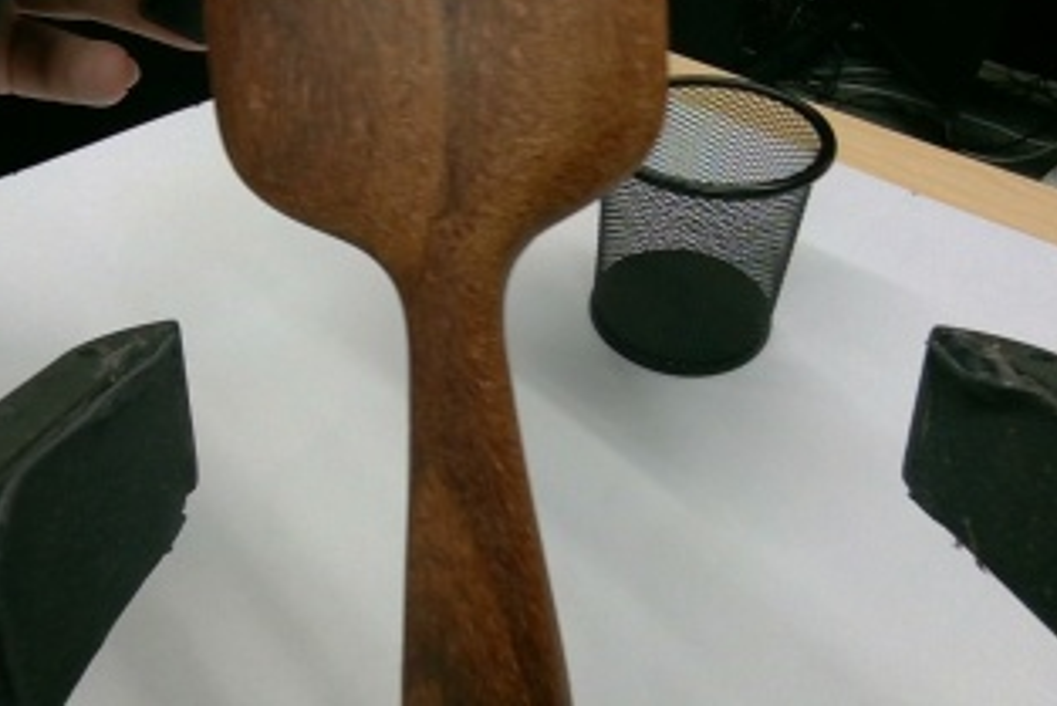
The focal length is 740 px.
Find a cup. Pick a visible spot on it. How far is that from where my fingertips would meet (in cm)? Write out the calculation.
Where the fingertips would meet: at (539, 342), depth ≈ 11.2 cm
Cup: at (700, 224), depth ≈ 26.2 cm
Forward = object depth - fingertip depth = 26.2 - 11.2 = 15.0 cm
Right of the fingertips ≈ 7.0 cm
Down from the fingertips ≈ -3.3 cm
Distance = √(forward² + right² + down²) = √(15.0² + 7.0² + (-3.3)²) = 16.9 cm
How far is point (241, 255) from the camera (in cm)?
39.5
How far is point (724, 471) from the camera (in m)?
0.281
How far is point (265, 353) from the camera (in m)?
0.339
